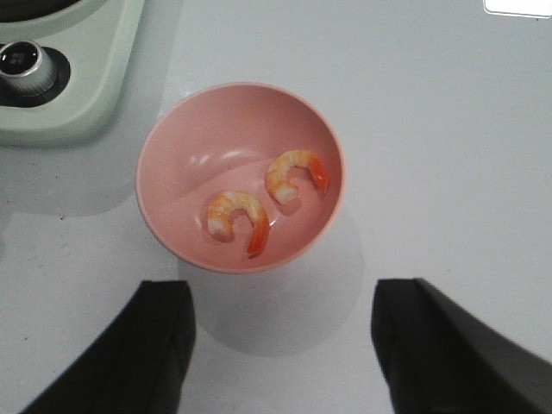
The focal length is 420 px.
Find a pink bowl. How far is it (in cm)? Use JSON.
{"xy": [216, 142], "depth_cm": 32.1}
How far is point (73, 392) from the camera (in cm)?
7.4
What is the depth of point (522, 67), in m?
0.38
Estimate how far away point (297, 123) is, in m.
0.31
